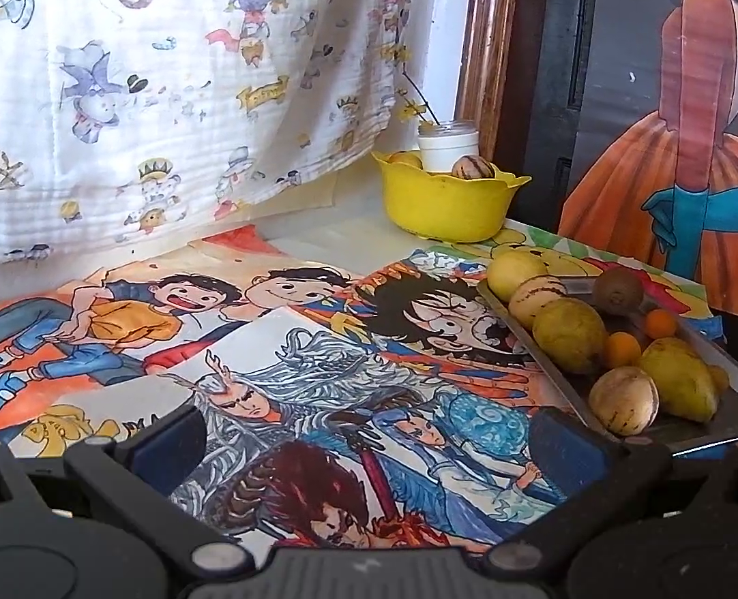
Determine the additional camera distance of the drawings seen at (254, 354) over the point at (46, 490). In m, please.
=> 0.257 meters
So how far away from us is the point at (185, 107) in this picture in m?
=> 0.376 meters
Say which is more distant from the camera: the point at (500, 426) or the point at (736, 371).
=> The point at (736, 371)
